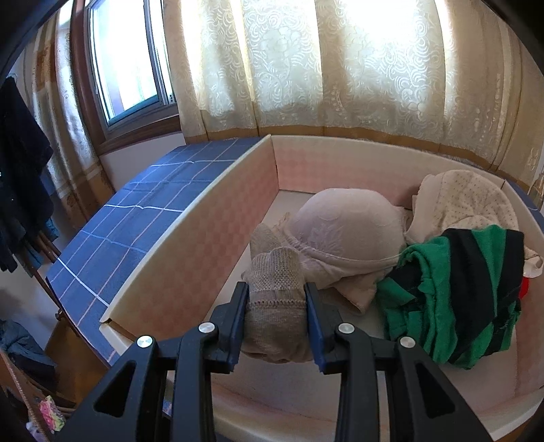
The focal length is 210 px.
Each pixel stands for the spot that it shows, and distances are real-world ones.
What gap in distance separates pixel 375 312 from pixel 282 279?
0.354ft

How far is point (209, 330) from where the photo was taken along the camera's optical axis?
72 millimetres

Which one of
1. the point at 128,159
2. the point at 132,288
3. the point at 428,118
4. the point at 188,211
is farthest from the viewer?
the point at 128,159

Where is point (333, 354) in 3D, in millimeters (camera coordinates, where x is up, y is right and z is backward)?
(-44, 21, -66)

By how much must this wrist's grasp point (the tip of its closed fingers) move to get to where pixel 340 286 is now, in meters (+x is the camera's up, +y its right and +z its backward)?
(-0.005, 0.051, -0.028)

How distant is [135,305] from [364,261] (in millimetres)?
162

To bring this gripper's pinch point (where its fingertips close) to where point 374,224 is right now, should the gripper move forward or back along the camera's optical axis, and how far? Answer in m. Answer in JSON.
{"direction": "forward", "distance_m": 0.025}

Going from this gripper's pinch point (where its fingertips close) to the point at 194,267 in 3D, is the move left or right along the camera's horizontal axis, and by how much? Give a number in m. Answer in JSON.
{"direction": "left", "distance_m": 0.065}

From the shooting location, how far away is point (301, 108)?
0.435m

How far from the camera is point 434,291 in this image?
4.02 inches

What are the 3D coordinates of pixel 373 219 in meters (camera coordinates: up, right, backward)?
(0.012, 0.079, -0.155)

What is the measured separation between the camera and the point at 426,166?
20.1 centimetres

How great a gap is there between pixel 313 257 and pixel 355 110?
41.6 centimetres

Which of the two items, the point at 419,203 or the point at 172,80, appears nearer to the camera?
the point at 419,203

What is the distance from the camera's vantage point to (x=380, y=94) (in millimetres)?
345

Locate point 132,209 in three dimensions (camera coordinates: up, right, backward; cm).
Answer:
(4.7, -27.5, -33.5)

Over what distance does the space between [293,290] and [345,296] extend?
7.5 centimetres

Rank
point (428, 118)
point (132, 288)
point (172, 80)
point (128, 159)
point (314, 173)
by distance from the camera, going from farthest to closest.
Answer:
1. point (128, 159)
2. point (172, 80)
3. point (428, 118)
4. point (314, 173)
5. point (132, 288)

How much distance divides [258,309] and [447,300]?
123 millimetres

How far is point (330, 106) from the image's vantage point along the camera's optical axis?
409mm

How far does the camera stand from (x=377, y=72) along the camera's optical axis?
30.7cm

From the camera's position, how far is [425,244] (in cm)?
12.7

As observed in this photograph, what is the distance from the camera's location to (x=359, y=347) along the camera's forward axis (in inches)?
2.48

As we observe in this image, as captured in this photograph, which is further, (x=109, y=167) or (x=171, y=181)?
(x=109, y=167)

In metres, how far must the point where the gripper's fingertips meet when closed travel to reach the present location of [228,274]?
0.090

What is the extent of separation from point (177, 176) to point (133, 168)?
0.643 m

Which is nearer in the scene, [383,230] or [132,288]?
[132,288]
